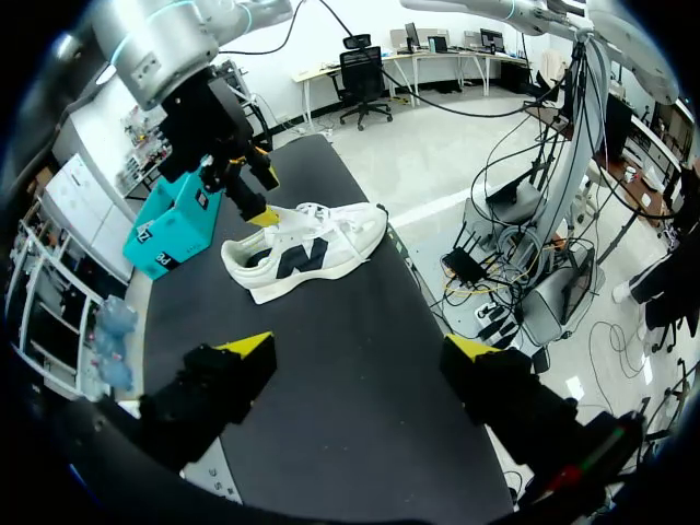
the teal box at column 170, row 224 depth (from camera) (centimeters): 43
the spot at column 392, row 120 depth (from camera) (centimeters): 236
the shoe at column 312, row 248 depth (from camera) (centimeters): 36
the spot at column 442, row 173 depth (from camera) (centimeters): 166
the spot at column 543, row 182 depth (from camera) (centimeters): 100
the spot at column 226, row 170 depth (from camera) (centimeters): 18
